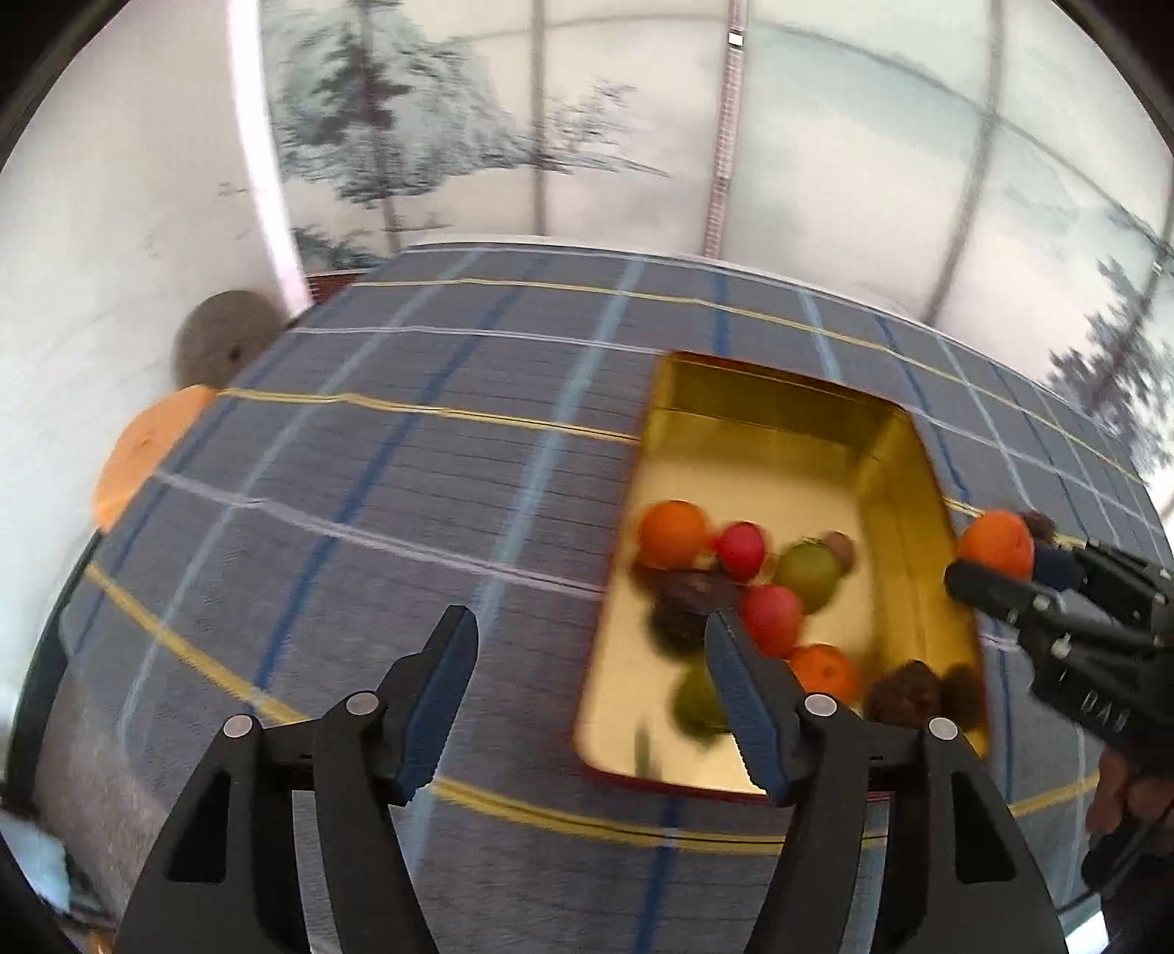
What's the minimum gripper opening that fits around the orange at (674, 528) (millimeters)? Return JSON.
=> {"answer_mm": 35}
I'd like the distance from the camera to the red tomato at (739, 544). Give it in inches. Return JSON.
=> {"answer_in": 7.9}
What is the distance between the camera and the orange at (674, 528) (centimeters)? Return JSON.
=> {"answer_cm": 20.0}
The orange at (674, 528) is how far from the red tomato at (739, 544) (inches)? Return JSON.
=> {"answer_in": 1.3}
